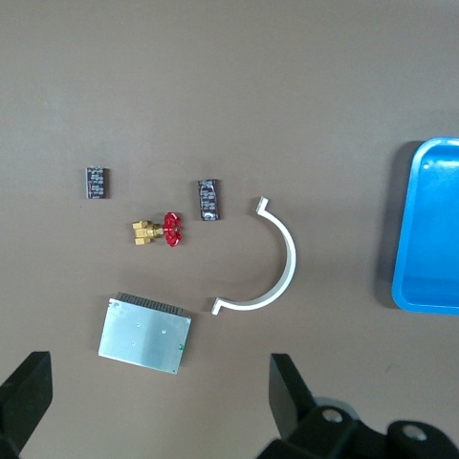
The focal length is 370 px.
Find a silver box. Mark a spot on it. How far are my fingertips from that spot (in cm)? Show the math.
Where the fingertips would meet: pixel (160, 373), depth ≈ 16.4 cm
Silver box: pixel (145, 330), depth ≈ 57.6 cm
Forward = object depth − fingertip depth = 57.6 − 16.4 = 41.2 cm
Right of the fingertips ≈ -4.9 cm
Down from the fingertips ≈ 8.8 cm
Total distance = √(forward² + right² + down²) = √(41.2² + (-4.9)² + 8.8²) = 42.4 cm
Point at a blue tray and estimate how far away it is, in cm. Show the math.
Position in the image: (441, 263)
Opposite edges: (439, 138), (439, 313)
Size in the image = 313 − 138 = 175 px
Real size ≈ 26.3 cm
Distance = focal length × real size / size in the image = 370 × 26.3 / 175 = 55.6 cm
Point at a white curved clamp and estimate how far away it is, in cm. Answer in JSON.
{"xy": [274, 292], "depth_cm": 57.5}
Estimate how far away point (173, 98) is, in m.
0.554
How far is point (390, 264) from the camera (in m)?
0.585
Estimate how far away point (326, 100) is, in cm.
54.9
